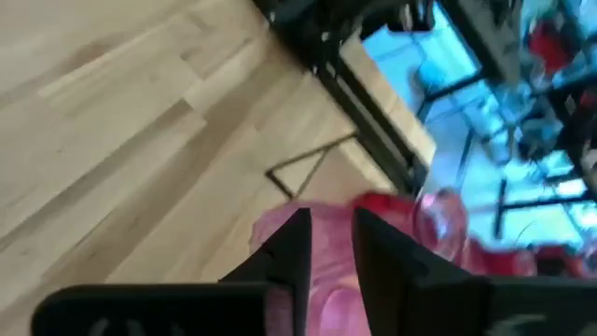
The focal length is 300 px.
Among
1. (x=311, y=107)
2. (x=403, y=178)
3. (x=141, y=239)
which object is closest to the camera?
(x=141, y=239)

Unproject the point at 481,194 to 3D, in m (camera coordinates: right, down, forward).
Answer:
(1.606, 0.235, 2.715)

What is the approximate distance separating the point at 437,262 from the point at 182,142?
361mm

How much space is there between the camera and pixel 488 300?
0.039 meters

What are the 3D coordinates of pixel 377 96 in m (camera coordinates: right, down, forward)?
(0.158, -0.155, 0.651)

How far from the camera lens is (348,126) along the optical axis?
1.878 feet

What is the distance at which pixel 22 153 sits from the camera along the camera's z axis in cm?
28.1

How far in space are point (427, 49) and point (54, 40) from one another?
292.4 centimetres

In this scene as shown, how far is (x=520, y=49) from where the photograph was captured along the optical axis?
0.851 metres

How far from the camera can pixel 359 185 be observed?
54.9 cm

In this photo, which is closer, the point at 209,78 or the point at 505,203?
the point at 209,78

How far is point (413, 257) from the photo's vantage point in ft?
0.223

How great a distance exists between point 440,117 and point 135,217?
2682 mm

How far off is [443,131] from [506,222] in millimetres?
1097

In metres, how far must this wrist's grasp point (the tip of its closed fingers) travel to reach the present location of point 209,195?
0.299

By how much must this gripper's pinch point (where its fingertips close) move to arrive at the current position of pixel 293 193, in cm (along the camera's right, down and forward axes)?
(-2.7, 1.9, 34.8)

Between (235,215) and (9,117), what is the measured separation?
244 mm

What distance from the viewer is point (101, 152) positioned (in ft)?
1.046

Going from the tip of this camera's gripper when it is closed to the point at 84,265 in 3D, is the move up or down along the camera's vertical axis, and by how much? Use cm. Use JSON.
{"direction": "down", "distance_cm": 7.5}

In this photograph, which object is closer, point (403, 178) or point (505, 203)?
point (403, 178)

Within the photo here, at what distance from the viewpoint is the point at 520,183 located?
300.3 centimetres

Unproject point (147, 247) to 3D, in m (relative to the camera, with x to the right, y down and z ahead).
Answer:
(-0.168, 0.085, 0.323)

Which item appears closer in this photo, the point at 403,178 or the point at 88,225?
the point at 88,225

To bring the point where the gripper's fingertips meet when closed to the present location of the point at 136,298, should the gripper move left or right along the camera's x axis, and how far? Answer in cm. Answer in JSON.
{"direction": "left", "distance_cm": 3.0}

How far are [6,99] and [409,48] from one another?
8.986ft

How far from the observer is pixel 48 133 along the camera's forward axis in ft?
0.971

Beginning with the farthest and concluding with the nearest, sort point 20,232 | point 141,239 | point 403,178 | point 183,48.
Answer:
point 403,178 > point 183,48 > point 141,239 > point 20,232
